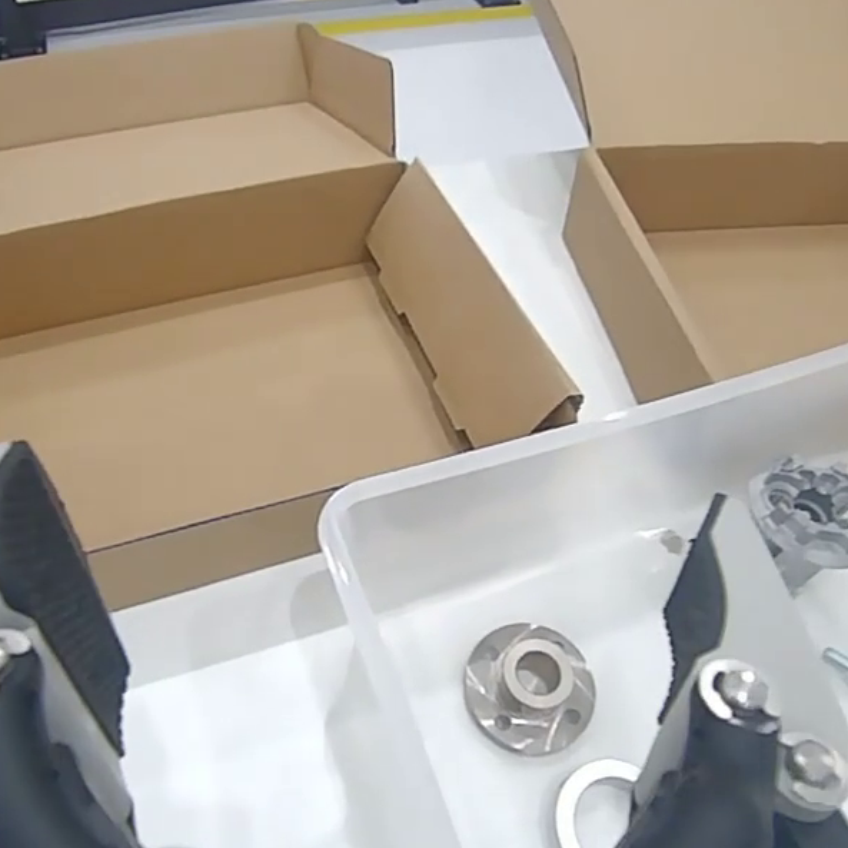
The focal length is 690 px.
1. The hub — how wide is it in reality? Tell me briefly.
That'd be about 56 mm.
